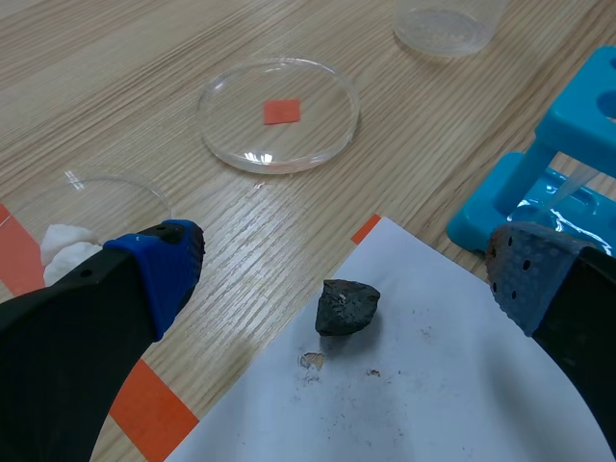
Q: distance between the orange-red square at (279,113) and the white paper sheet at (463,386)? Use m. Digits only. 0.168
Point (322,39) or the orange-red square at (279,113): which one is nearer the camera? orange-red square at (279,113)
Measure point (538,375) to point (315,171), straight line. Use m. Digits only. 0.132
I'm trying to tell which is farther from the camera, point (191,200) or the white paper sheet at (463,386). point (191,200)
